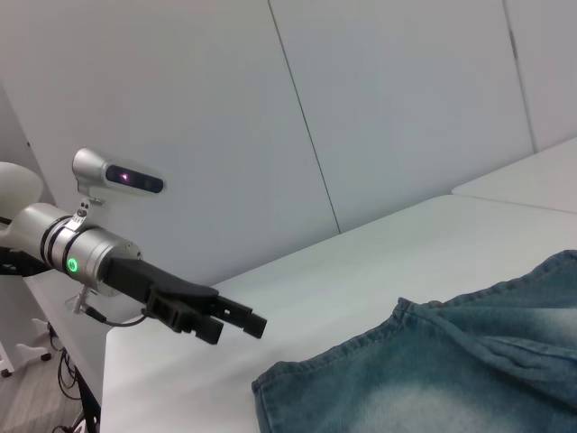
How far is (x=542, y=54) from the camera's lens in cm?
94.7

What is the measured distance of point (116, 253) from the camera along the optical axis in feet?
1.740

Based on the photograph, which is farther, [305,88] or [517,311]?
[305,88]

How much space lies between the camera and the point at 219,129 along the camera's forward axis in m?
0.850

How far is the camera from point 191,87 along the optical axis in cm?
82.7

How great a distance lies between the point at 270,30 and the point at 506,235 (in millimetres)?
457

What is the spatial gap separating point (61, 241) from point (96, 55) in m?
0.362

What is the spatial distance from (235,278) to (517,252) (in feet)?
1.430

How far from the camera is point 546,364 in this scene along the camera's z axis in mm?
369

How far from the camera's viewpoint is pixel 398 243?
78.1 centimetres

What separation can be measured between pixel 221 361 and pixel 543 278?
0.342m

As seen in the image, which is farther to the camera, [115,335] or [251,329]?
[115,335]

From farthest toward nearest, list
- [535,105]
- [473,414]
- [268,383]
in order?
[535,105]
[268,383]
[473,414]

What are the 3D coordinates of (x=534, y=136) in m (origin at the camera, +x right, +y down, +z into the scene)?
(0.428, -0.145, 0.981)

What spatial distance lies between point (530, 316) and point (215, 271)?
0.556 meters

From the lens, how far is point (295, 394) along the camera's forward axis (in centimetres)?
47.8

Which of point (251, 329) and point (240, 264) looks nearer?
point (251, 329)

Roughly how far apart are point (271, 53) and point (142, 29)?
0.191 meters

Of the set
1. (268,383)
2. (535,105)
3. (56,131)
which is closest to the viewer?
(268,383)

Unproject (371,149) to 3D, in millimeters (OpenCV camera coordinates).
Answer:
(131, -115, 916)

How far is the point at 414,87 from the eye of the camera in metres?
0.911

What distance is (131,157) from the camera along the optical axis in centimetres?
82.6

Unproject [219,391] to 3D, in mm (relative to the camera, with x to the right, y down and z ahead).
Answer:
(-73, 170, 537)
